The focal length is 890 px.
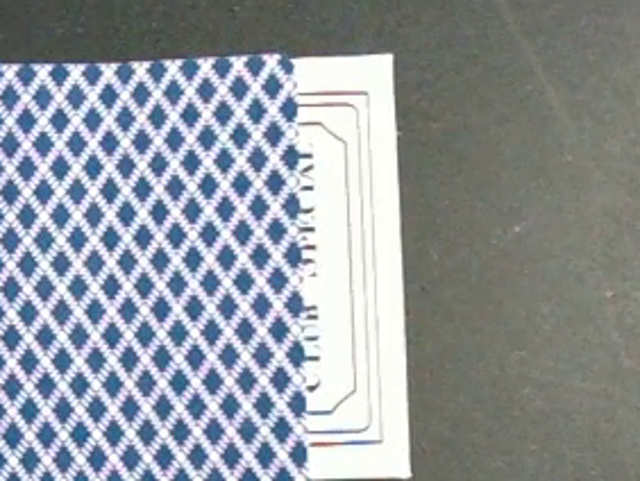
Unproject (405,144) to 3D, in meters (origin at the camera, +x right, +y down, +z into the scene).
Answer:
(0.014, -0.016, 0.159)

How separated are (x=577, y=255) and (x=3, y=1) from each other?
109 mm

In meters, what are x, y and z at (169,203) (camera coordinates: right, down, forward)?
(-0.020, -0.005, 0.116)

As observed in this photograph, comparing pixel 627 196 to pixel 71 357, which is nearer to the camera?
pixel 71 357

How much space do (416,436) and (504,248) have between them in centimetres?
3.6

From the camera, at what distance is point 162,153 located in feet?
0.38

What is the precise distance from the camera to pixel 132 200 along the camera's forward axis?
0.12 metres

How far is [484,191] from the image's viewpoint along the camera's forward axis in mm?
158

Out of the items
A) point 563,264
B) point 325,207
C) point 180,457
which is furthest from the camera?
point 563,264

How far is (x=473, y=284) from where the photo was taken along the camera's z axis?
0.507ft

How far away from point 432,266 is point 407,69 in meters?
0.04

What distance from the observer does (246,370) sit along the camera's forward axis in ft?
0.37

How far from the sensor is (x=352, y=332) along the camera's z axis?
5.26 inches

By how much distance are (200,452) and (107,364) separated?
17 millimetres

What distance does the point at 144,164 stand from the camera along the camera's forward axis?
0.383 ft

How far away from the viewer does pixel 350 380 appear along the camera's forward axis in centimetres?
13.2

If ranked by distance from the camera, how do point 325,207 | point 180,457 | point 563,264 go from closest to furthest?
point 180,457 < point 325,207 < point 563,264

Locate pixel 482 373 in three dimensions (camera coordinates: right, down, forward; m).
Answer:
(0.027, 0.023, 0.152)

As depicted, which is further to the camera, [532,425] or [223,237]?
[532,425]

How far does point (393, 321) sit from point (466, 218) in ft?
0.10

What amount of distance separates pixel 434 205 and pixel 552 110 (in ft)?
0.09

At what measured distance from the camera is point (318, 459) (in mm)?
129

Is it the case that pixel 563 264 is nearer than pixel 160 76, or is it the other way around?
pixel 160 76
